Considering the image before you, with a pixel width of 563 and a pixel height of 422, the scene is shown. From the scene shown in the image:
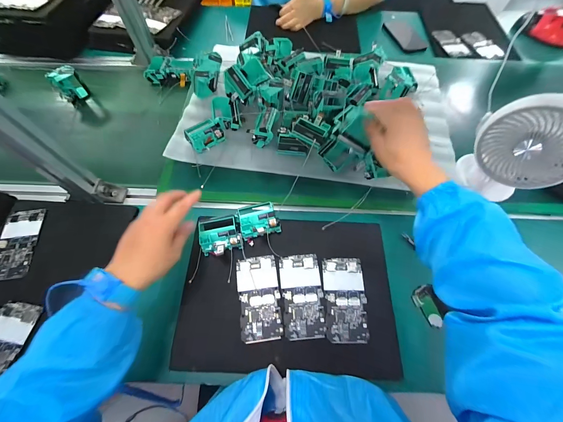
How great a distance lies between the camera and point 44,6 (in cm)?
63.3

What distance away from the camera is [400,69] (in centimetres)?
61.2

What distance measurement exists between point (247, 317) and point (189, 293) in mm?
106

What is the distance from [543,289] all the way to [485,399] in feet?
0.43

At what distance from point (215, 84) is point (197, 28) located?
0.31 meters

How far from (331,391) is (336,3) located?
3.281 feet

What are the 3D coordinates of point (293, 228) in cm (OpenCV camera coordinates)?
(2.4, 3.7, 50.3)

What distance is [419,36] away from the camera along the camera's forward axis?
0.77m

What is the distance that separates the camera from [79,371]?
0.809 ft

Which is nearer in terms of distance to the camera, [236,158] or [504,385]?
[504,385]

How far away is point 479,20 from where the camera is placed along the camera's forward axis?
895 millimetres

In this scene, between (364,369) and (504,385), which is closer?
(504,385)

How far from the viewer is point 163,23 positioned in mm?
705

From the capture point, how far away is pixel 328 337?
377 millimetres

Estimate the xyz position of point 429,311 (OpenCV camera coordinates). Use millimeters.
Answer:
(251, 170, 414)

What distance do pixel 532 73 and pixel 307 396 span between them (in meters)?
1.21

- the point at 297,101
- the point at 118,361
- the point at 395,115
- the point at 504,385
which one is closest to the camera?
the point at 504,385

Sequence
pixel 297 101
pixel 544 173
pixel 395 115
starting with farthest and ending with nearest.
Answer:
pixel 297 101, pixel 544 173, pixel 395 115

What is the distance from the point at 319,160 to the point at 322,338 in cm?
32.6

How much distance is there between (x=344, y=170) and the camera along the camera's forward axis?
0.48m

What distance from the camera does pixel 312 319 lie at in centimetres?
38.7

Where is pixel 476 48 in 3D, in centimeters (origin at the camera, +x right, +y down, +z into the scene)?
(58.6, -48.8, 73.5)
